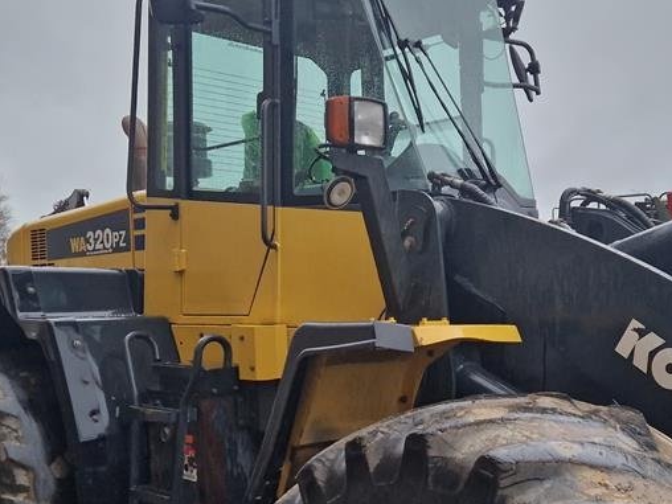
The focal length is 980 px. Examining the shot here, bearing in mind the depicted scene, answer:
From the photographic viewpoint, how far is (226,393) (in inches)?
144

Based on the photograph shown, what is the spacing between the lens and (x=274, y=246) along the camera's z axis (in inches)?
140

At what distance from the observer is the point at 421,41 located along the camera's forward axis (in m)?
3.66

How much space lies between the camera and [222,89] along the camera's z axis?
391cm

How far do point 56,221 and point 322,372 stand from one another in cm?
253

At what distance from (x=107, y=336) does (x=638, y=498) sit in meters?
2.58

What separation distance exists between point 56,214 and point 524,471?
151 inches

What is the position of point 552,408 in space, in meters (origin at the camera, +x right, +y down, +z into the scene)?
(0.49, 0.36, 2.20)

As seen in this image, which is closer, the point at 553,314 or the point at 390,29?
the point at 553,314

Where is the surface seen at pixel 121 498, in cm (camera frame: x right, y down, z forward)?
(-84, 96, 382)

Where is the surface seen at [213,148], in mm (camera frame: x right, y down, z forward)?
(-473, -396, 3887)

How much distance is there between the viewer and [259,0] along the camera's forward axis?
3.68 metres

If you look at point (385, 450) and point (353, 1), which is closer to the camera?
point (385, 450)

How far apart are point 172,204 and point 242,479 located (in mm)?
1137

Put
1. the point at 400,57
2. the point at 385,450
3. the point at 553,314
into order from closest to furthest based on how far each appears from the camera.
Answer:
the point at 385,450, the point at 553,314, the point at 400,57

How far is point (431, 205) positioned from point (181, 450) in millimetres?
1361

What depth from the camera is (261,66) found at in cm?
367

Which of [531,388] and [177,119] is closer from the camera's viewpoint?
[531,388]

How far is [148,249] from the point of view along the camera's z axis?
420cm

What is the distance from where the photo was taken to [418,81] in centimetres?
353

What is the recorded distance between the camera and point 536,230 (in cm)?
273

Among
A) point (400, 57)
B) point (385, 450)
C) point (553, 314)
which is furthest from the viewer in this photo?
point (400, 57)

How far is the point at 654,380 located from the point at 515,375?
479mm
